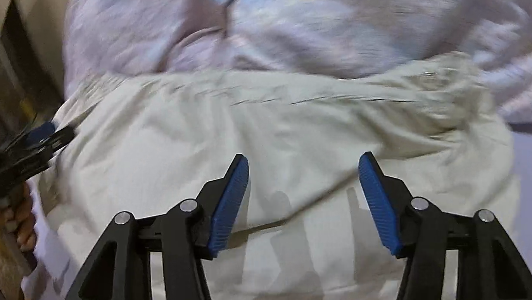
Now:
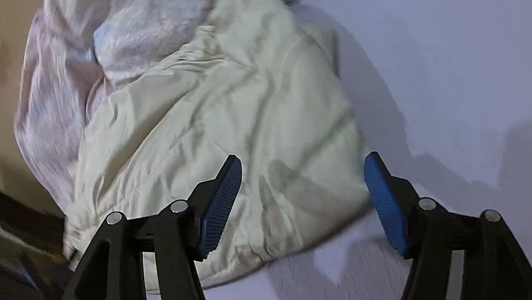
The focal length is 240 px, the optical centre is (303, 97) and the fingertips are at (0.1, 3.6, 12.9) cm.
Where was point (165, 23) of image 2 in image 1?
[350, 52]
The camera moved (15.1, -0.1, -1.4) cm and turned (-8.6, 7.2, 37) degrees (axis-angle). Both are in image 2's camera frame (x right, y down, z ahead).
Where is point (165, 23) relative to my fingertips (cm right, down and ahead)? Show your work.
In image 1: (350, 52)
Lens distortion: too large to triangulate
Depth: about 26.5 cm
Right of the camera: about -18.1 cm
Down from the camera: about -9.7 cm
Offset = (right, down, depth) - fingertips = (-18.1, -9.7, 26.5) - (0.1, 3.6, 12.9) = (-18.2, -13.3, 13.6) cm
If I closed now, would that point be between the fingertips? no
